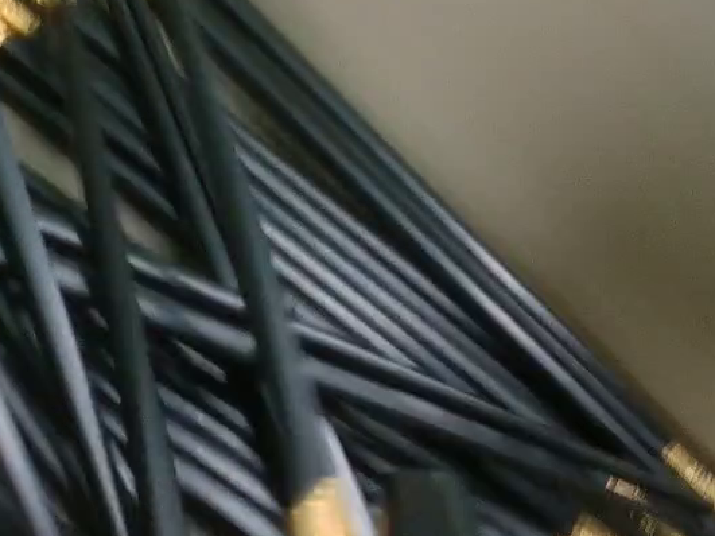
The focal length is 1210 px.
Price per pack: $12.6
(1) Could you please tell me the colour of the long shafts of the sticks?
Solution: The shafts are black.
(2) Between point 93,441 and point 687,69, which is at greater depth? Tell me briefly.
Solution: Point 687,69.
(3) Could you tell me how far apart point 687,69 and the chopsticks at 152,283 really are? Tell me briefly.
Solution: It's about 4.9in.
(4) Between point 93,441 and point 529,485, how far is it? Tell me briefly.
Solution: I'd say 3.6in.
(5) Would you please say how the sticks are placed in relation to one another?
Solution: Some of the sticks are lying across the top of others.
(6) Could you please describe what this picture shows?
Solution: The picture is a slightly blurry close-up of a jumbled pile of long, thin sticks with decorated ends, lying beside a plain surface.
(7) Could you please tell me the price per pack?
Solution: The price per pack is $12.6.
